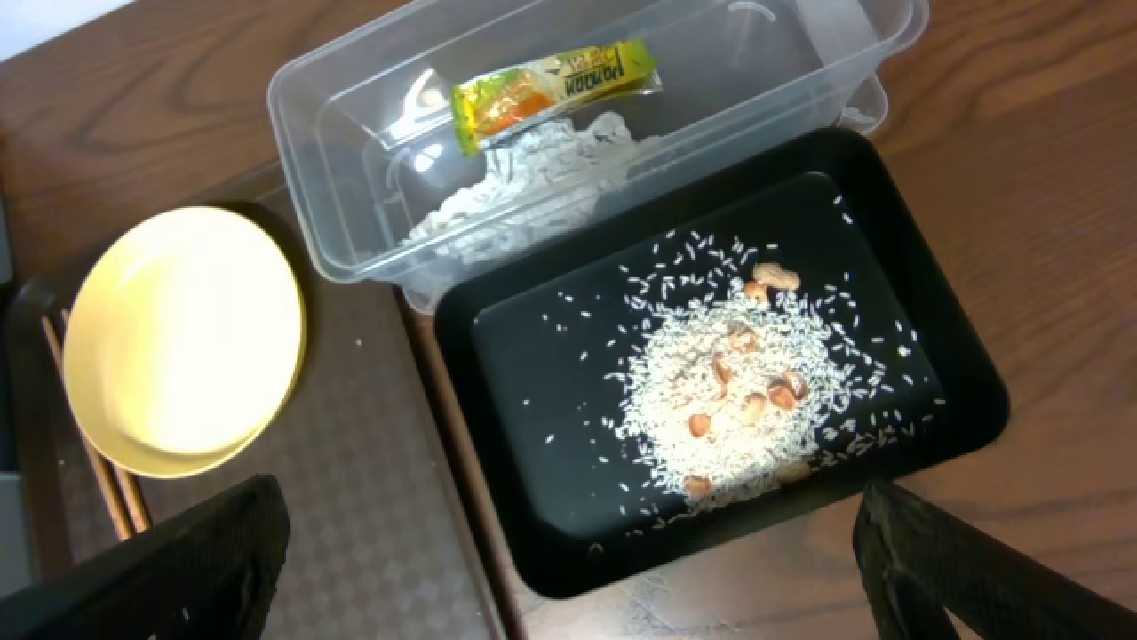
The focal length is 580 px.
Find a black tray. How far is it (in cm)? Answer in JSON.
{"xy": [779, 198], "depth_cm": 35.9}
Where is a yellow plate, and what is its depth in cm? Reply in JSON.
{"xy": [183, 344], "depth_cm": 41.2}
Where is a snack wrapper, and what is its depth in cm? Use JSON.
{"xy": [510, 98], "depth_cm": 36.6}
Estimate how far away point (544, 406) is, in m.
0.36
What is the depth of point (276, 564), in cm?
9.7
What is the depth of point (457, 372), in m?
0.35
